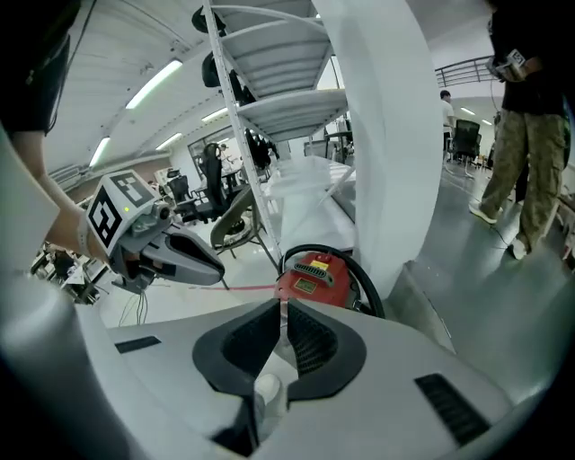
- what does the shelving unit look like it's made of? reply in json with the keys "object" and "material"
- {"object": "shelving unit", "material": "metal"}
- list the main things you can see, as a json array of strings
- ["black gripper fingers", "shelving unit", "red machine with a black hose", "hand-held gripper with a square marker", "office chairs", "people", "ceiling lights"]
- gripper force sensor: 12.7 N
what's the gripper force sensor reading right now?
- the gripper force sensor reads 12.7 N.
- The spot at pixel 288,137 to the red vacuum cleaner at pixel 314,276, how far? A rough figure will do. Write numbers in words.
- Seventy-seven inches.
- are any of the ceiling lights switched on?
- yes, they're lit
